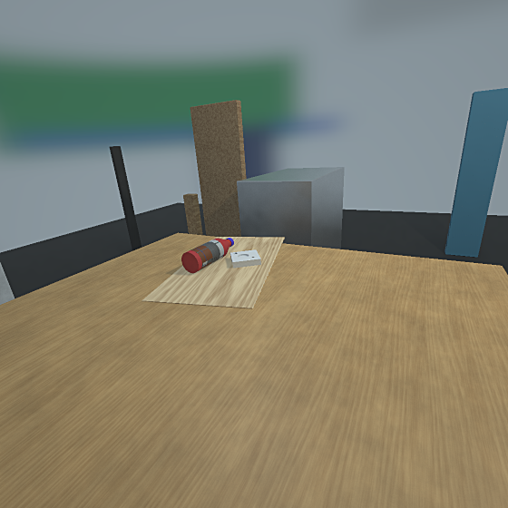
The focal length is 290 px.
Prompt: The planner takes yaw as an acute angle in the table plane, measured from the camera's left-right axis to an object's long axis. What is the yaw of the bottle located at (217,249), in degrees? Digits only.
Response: 59

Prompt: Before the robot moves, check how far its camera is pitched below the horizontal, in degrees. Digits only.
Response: 20

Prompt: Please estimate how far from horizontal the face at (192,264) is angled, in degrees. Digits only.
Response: 90

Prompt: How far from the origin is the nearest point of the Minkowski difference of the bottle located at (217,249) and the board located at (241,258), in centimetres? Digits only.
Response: 1.0

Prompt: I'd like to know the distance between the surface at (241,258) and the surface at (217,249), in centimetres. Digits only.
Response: 7.8

